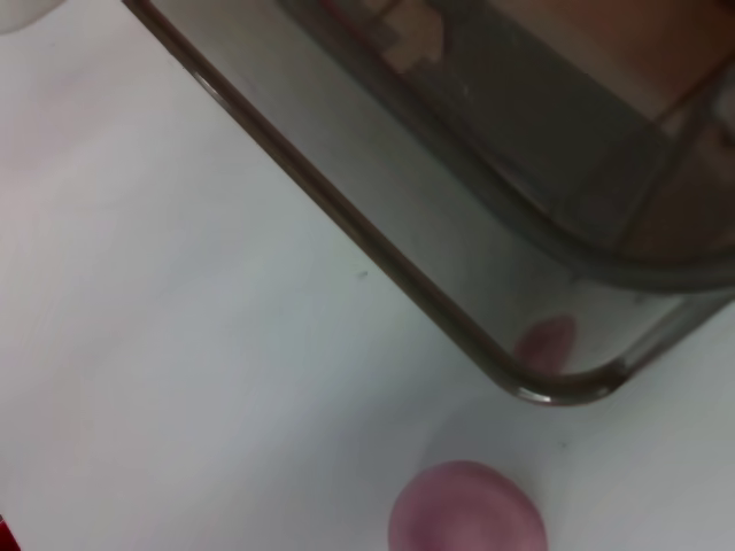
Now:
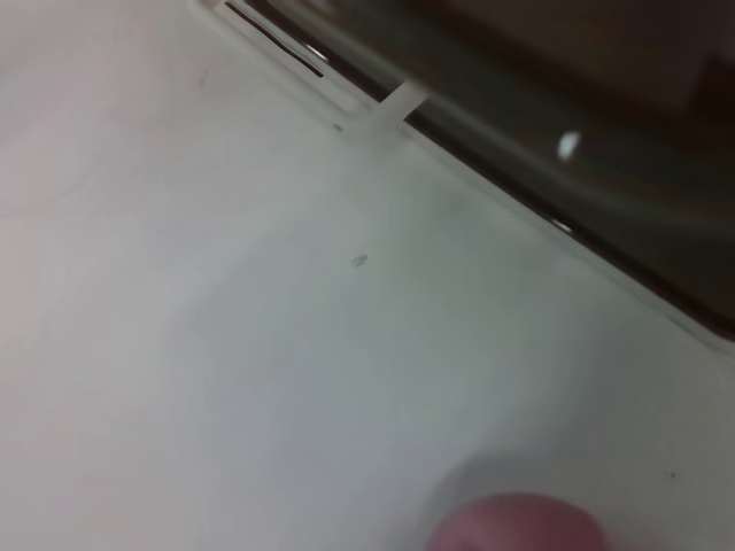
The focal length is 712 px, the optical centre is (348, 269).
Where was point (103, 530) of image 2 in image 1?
[164, 456]
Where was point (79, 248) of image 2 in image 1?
[144, 242]
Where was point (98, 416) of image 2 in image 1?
[160, 373]
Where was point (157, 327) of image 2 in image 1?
[206, 310]
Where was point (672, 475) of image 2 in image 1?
[566, 443]
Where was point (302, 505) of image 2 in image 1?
[312, 447]
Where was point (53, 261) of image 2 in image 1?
[123, 250]
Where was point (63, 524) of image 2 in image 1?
[133, 450]
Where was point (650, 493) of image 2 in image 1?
[550, 453]
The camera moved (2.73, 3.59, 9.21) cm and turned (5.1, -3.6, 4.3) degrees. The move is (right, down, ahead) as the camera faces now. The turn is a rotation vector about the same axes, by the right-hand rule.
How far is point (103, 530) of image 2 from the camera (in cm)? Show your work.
Same point in image 1: (164, 456)
Lens distortion: small
Without the rotation = (164, 456) rotated by (-5.1, 3.6, -4.3) degrees = (224, 534)
Shift in x = 224 − 103 = 121 px
Pixels from centre = 224 − 348 = -124 px
Depth = (focal length × move right − pixels from centre × move ahead) / shift = (712 × 2.73 − (-124) × 9.21) / 121 = (1943.76 − (-1142.04)) / 121 = 3085.8 / 121 = 25.5 cm
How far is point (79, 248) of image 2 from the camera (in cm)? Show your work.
Same point in image 1: (144, 242)
Lens distortion: small
Without the rotation = (144, 242) rotated by (-5.1, 3.6, -4.3) degrees = (192, 319)
Shift in x = 192 − 79 = 113 px
Pixels from centre = 192 − 348 = -156 px
Depth = (focal length × move right − pixels from centre × move ahead) / shift = (712 × 2.73 − (-156) × 9.21) / 113 = (1943.76 − (-1436.76)) / 113 = 3380.52 / 113 = 29.9 cm
